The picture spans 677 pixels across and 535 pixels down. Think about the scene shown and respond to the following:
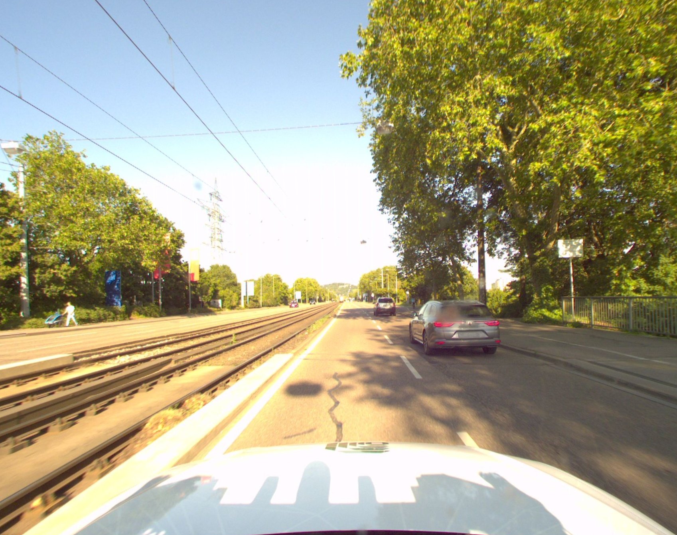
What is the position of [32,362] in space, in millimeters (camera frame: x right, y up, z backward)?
(-8475, -2635, -10902)

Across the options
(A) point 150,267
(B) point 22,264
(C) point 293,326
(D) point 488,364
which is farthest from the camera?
(A) point 150,267

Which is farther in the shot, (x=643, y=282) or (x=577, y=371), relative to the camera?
(x=643, y=282)

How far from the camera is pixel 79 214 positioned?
107 feet

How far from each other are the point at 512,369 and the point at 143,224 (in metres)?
33.7

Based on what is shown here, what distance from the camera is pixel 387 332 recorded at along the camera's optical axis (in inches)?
681

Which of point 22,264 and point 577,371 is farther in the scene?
point 22,264

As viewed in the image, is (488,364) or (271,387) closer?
(271,387)

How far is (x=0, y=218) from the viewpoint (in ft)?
89.3

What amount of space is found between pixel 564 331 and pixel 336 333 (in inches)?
366

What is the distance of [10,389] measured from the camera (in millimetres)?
8037

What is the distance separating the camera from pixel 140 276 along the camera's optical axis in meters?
51.5

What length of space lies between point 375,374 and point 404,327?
13.4 m

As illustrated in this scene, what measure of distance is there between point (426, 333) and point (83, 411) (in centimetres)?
738

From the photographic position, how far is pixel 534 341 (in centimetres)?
1177

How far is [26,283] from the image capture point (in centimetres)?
2860

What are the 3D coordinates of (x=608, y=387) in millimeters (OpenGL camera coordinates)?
(4429, -1950, -6039)

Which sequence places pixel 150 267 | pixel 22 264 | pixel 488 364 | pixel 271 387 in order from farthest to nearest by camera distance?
pixel 150 267 → pixel 22 264 → pixel 488 364 → pixel 271 387

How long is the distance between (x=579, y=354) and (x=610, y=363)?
1.21 meters

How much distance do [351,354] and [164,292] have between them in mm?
48168

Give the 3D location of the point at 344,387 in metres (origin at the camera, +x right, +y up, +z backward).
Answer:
(0.12, -2.03, -6.49)

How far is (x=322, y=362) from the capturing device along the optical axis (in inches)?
369

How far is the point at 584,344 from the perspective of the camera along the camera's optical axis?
10301 millimetres
